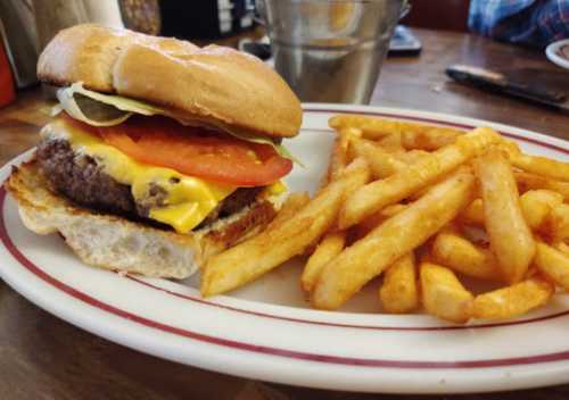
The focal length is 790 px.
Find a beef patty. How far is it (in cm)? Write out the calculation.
Location: (114, 192)
Endpoints: (41, 167), (250, 203)
Size in pixels = sqrt((250 - 41)^2 + (203 - 167)^2) = 212 px
Actual size: about 9.1 cm
Distance = focal length * actual size / size in pixels = 790 * 9.1 / 212 = 33.9 cm
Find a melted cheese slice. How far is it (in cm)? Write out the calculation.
Location: (147, 176)
Endpoints: (44, 128), (281, 190)
Size in pixels = sqrt((281 - 44)^2 + (190 - 128)^2) = 245 px
Actual size: about 10.1 cm
Distance = focal length * actual size / size in pixels = 790 * 10.1 / 245 = 32.6 cm
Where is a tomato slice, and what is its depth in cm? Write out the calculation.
Location: (197, 152)
Endpoints: (97, 130), (288, 171)
Size in pixels = sqrt((288 - 97)^2 + (171 - 130)^2) = 195 px
Actual size: about 8.4 cm
Distance = focal length * actual size / size in pixels = 790 * 8.4 / 195 = 34.0 cm
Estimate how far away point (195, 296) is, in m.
0.307
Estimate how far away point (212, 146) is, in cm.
34.1
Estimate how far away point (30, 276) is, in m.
0.308
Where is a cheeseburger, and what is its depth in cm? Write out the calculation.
Location: (155, 150)
Endpoints: (11, 175), (298, 127)
Size in pixels = sqrt((298 - 11)^2 + (175 - 127)^2) = 291 px
Actual size: about 12.3 cm
Distance = focal length * actual size / size in pixels = 790 * 12.3 / 291 = 33.4 cm
